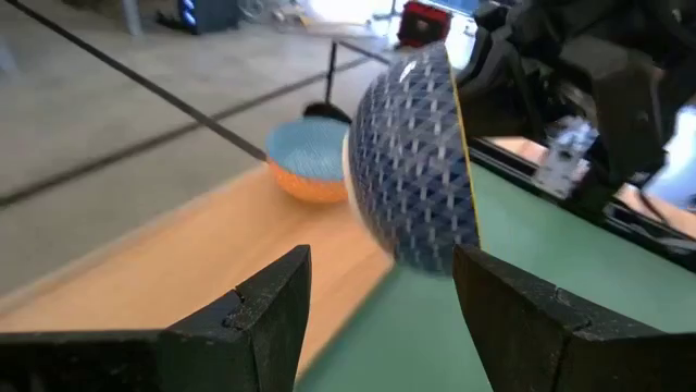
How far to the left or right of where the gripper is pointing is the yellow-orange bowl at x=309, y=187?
left: 2.1 inches
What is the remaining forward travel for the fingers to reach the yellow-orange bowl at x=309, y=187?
roughly 9.9 inches
